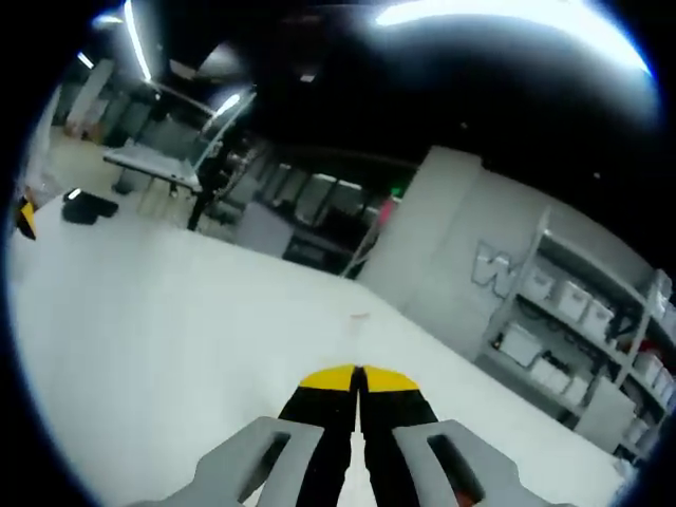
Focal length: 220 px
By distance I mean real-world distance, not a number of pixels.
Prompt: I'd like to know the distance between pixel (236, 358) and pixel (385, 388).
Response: About 0.222 m.

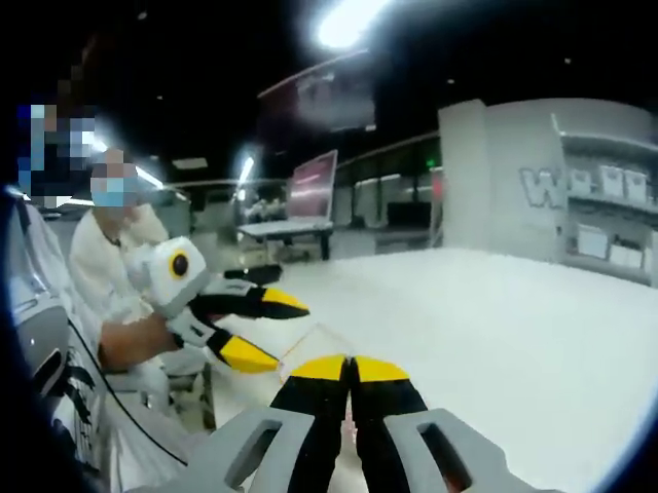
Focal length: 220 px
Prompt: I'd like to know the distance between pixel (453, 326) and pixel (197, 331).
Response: About 0.337 m.

